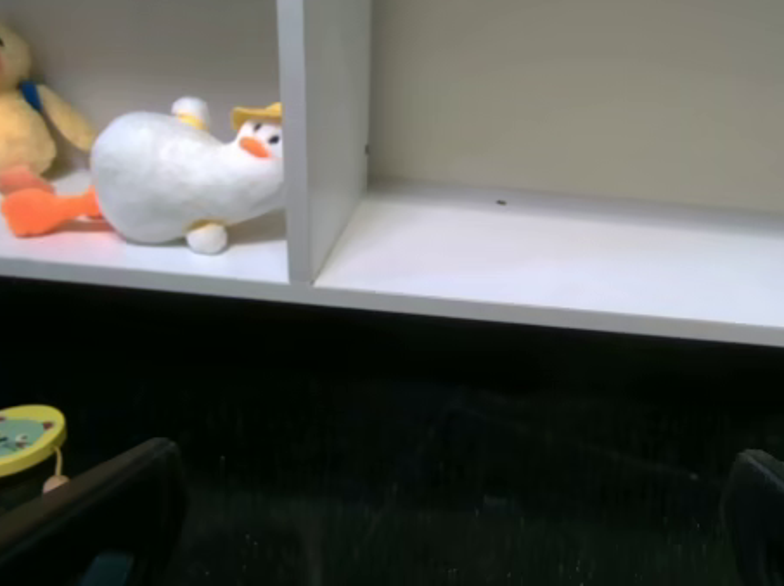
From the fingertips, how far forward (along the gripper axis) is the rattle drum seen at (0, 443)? 141 mm.
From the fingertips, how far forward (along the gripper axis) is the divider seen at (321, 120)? 236 mm.
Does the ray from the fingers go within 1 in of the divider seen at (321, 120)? No.
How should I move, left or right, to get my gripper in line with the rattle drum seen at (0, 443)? Left.
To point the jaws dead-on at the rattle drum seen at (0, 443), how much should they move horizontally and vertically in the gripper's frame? 241 mm left, 141 mm down.
